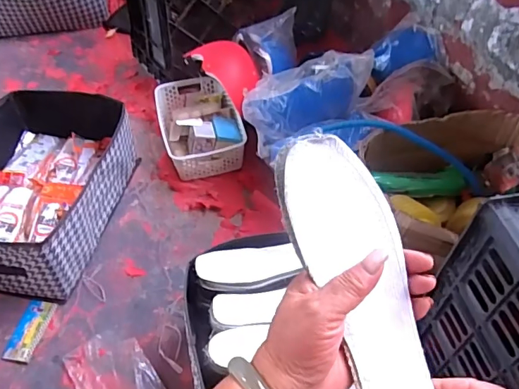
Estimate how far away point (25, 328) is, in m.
0.879
